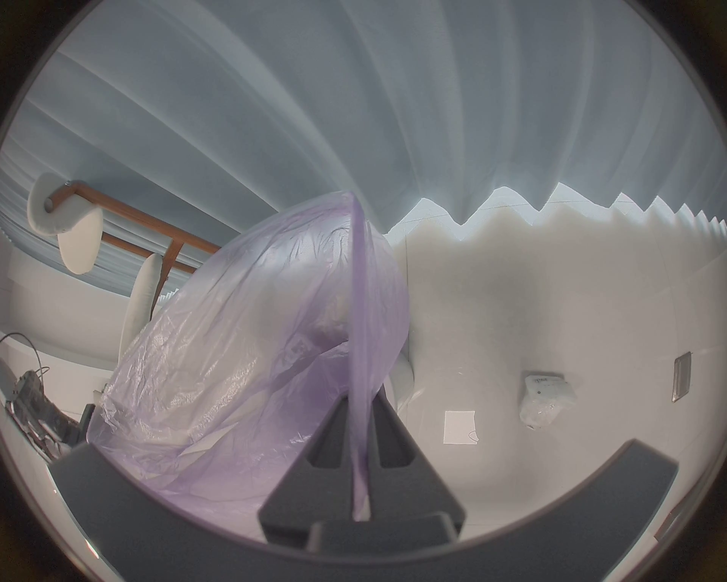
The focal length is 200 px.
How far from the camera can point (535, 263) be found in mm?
361

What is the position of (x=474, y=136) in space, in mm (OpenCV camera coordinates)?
(179, -250, 238)

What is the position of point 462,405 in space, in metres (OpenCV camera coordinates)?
(0.212, 0.242, 0.356)

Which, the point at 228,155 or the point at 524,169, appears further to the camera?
the point at 524,169

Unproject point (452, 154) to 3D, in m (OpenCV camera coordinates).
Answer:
(0.149, -0.231, 0.269)

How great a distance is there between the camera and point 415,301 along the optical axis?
472 mm

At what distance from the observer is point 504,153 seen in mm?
310

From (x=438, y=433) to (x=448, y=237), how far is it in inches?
18.58

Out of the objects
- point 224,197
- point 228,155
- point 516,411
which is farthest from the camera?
point 224,197

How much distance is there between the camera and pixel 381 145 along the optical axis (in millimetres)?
316

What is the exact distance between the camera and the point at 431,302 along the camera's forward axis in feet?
1.483

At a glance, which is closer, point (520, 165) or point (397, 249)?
point (520, 165)

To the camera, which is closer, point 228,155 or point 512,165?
point 228,155

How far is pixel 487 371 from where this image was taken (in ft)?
1.165

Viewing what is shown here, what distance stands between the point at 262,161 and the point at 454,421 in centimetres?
66.6

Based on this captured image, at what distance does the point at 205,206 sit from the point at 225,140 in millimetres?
225

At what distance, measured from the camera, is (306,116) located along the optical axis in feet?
0.701

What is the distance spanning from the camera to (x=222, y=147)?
24.9 centimetres

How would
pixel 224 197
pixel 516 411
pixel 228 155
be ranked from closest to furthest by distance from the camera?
pixel 228 155 → pixel 516 411 → pixel 224 197

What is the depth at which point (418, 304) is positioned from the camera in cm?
46.6

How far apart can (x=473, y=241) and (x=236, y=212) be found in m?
0.639

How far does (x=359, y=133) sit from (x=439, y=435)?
24.25 inches

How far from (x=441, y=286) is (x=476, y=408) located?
0.287 metres
